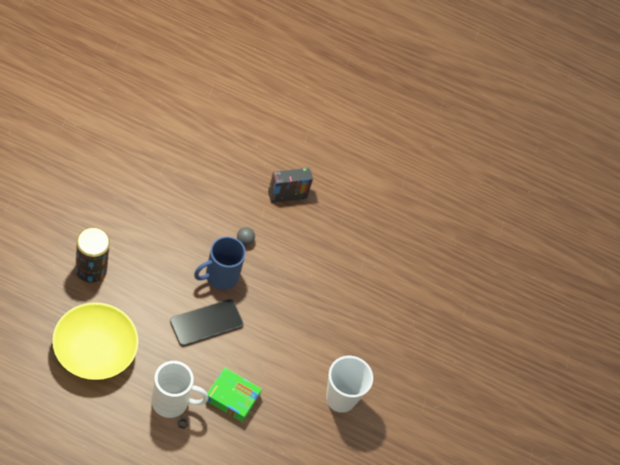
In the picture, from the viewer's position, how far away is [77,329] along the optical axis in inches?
116.17

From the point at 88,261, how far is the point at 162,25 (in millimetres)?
706

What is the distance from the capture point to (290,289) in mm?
3086

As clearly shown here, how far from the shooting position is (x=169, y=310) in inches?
118.72

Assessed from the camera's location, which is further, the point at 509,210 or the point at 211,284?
the point at 509,210

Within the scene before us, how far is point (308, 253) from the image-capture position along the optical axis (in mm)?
3138

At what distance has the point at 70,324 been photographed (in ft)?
9.65

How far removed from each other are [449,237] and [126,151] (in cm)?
73.6

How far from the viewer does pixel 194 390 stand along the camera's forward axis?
283.8 centimetres

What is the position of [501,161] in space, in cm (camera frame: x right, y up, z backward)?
(43.9, 16.3, -334.3)

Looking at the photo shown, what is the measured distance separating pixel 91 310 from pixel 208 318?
9.56 inches

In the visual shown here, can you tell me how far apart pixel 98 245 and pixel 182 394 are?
35.8 centimetres

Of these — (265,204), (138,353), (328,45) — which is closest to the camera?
(138,353)

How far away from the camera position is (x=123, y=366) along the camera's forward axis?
2905 millimetres

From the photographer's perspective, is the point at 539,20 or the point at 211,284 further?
the point at 539,20

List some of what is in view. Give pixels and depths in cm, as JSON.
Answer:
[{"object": "cup", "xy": [347, 383], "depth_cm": 298.0}, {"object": "ball", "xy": [246, 235], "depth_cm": 309.0}]

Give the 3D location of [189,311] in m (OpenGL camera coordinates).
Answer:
(-0.249, -0.164, -3.012)

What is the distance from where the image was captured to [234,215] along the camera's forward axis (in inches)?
124.18
